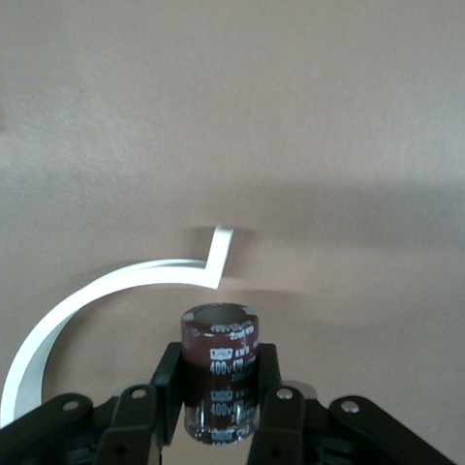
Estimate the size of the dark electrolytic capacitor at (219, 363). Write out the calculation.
Physical size ≈ 5.2 cm
Endpoints: (219, 303), (219, 445)
Apparent size = 445 − 303 = 142 px
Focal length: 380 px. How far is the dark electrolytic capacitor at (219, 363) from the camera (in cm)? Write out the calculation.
Distance = focal length × physical size ÷ apparent size = 380 × 5.2 ÷ 142 = 13.9 cm
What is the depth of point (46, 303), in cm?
19.0
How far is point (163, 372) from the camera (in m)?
0.135
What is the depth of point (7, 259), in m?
0.187
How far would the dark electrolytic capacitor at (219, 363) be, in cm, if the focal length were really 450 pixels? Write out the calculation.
Distance = focal length × physical size ÷ apparent size = 450 × 5.2 ÷ 142 = 16.5 cm
